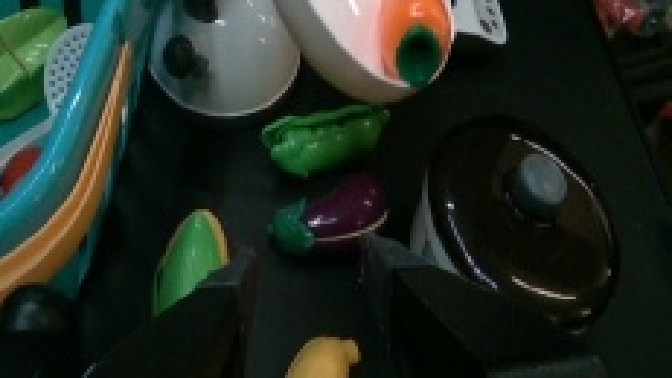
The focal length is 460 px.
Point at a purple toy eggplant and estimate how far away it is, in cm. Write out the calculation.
Pixel: (359, 204)
Opposite edges: (280, 245), (383, 196)
Apparent size = sqrt((383 - 280)^2 + (245 - 196)^2) = 114 px
Physical size ≈ 7.0 cm
Distance = focal length * physical size / apparent size = 460 * 7.0 / 114 = 28.2 cm
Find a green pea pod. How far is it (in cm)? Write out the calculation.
Pixel: (324, 141)
Opposite edges: (267, 152), (379, 131)
Apparent size = sqrt((379 - 267)^2 + (152 - 131)^2) = 114 px
Physical size ≈ 8.3 cm
Distance = focal length * physical size / apparent size = 460 * 8.3 / 114 = 33.5 cm
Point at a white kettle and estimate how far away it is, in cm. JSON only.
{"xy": [222, 50], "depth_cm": 31.8}
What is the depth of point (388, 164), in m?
0.357
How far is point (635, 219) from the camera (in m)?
0.365
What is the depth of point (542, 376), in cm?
7.3
